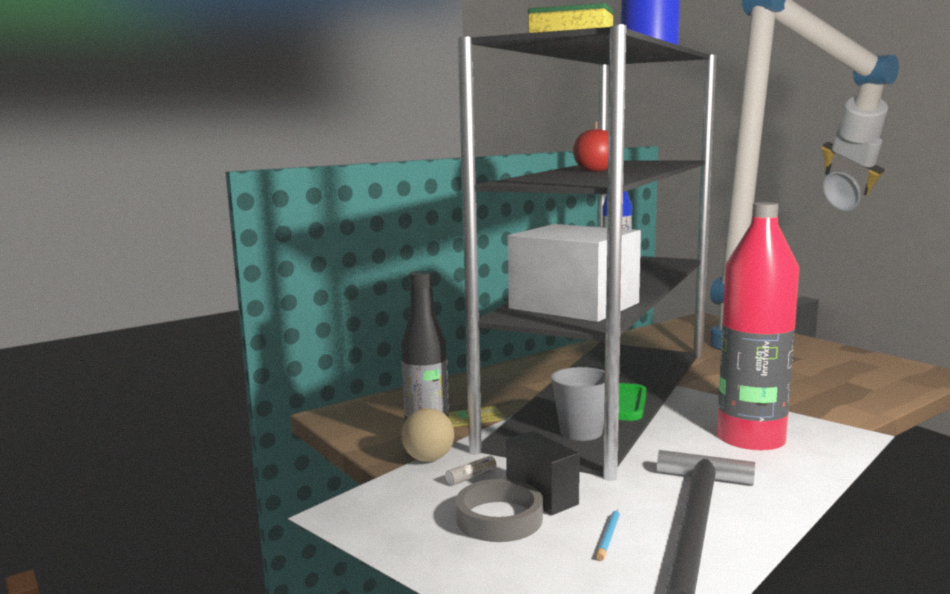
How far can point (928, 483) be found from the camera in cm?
263.6

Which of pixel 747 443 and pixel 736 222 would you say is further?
pixel 736 222

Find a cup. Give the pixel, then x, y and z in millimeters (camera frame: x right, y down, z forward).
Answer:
[580,402], at (135, 135, 993)

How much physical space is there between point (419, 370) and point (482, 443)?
128mm

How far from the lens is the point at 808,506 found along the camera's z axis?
2.767ft

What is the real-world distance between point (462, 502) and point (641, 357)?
623mm

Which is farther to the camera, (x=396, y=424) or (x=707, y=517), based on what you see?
(x=396, y=424)

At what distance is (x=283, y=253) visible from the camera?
1.249 m

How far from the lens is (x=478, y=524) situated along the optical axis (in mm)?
790

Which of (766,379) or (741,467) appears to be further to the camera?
(766,379)

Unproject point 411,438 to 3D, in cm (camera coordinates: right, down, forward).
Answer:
(-7.8, 17.4, 94.9)

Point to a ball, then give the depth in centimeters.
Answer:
(427,434), 94.4 centimeters

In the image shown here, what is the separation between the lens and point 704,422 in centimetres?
107.8

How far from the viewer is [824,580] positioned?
2.110m

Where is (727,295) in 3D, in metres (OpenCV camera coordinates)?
(0.321, -0.002, 0.978)

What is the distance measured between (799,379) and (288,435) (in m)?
0.852

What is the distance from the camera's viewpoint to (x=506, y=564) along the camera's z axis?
0.748m

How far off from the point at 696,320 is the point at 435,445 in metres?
0.612

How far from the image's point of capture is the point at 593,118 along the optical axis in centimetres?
458.8
